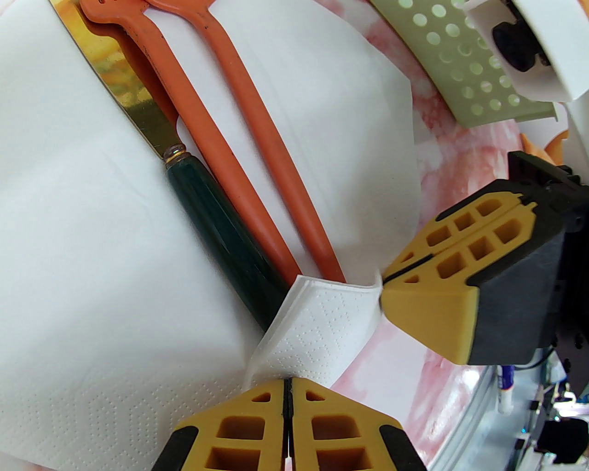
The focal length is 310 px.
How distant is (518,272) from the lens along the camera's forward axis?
68 mm

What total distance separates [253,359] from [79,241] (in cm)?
6.0

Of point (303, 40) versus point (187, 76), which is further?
point (303, 40)

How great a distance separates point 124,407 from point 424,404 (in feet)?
0.523

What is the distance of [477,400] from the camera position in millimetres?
207

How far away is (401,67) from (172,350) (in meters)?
0.184

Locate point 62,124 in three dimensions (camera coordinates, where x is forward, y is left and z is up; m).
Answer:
(0.061, 0.060, 0.030)

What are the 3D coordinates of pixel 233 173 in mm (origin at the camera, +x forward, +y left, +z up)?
(85, 15, 18)

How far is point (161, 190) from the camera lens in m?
0.078

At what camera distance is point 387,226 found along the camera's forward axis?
13.1 cm

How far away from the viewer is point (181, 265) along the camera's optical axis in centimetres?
8.0

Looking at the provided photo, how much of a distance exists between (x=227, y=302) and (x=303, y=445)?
4.5cm

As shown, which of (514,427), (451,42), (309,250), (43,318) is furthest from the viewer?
(514,427)

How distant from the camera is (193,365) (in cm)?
7.9

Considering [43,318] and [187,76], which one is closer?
[43,318]

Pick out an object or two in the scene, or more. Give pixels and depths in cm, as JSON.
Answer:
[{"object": "white paper napkin", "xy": [83, 258], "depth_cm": 6.4}, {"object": "knife", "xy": [221, 234], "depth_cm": 8.0}, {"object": "utensils", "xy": [271, 147], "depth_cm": 9.5}]

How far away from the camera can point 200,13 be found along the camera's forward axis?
8.2 centimetres

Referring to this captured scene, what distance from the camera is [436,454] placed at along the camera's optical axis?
0.538 ft
